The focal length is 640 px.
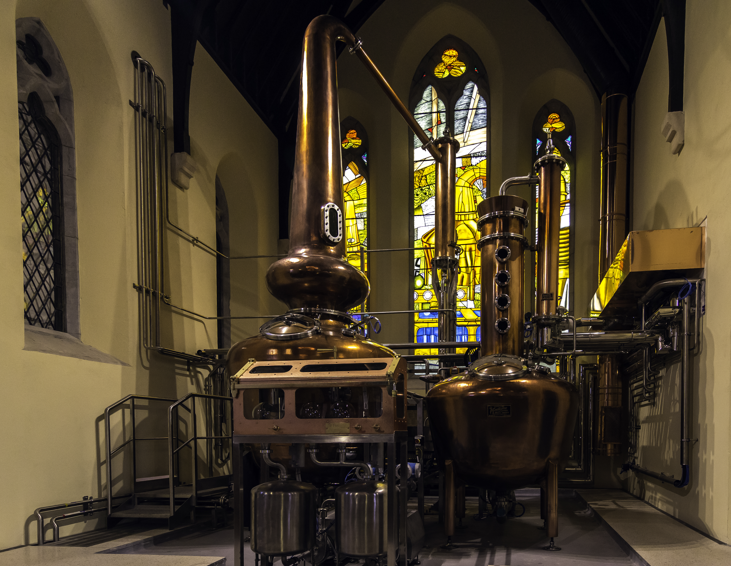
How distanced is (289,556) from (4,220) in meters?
3.17

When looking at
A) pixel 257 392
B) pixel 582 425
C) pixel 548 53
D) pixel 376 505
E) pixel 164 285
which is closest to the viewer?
pixel 376 505

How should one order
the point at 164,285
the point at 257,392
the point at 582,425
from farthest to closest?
the point at 582,425 > the point at 164,285 > the point at 257,392

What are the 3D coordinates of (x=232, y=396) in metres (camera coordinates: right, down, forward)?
(-0.75, 0.64, 3.62)

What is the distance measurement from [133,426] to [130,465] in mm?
424

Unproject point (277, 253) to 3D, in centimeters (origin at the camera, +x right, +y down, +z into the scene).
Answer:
(-144, -49, 1045)

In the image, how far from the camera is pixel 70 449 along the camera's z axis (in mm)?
5238

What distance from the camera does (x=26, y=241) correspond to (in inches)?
220

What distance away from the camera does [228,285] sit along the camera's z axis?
31.0 feet

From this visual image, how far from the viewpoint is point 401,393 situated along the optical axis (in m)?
3.59

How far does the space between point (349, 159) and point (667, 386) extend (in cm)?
666

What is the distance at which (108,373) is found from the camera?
19.0 feet

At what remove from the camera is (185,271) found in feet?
24.8

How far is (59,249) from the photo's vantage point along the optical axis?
19.7ft

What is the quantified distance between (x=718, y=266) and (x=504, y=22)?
23.0 feet

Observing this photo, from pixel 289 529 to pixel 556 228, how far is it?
4031 mm

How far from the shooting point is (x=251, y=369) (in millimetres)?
3717

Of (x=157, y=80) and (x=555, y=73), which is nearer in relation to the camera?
(x=157, y=80)

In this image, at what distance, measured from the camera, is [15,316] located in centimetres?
472

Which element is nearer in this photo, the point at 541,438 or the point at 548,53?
the point at 541,438

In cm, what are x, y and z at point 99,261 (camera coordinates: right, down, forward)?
(-256, -21, 616)

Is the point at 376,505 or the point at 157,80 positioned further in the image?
the point at 157,80

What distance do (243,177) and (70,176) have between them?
3.55 metres
